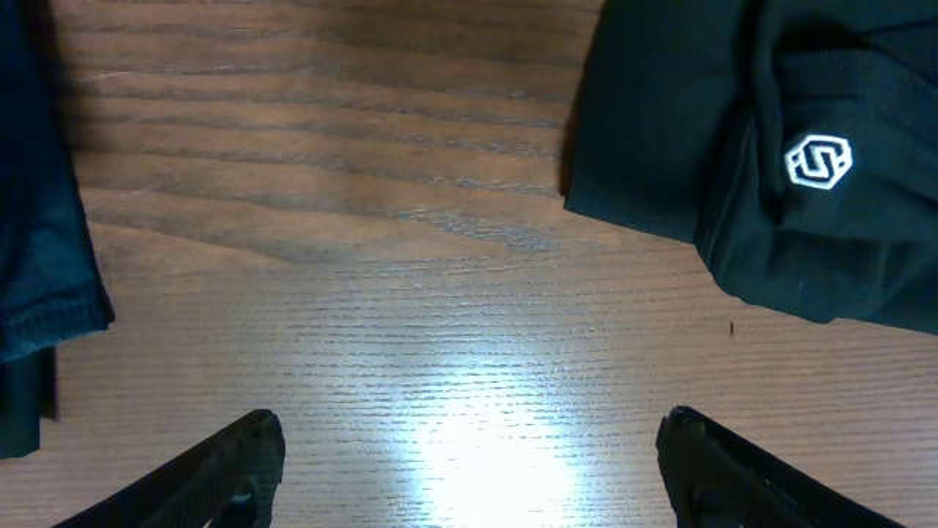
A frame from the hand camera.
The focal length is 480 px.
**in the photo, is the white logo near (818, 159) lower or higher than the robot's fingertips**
Higher.

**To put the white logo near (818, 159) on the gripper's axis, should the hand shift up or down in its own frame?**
Up.

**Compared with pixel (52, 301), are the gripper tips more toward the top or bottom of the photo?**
Bottom.

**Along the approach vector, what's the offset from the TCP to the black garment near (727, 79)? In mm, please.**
Approximately 114 millimetres.

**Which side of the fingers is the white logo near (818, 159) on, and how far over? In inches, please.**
4.3 inches right.

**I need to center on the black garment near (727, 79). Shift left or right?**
Right.

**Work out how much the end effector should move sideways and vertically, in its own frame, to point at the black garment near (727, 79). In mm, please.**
94 millimetres right, then 57 millimetres up.

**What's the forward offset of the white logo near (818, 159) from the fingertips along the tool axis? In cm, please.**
Approximately 7.8 centimetres.

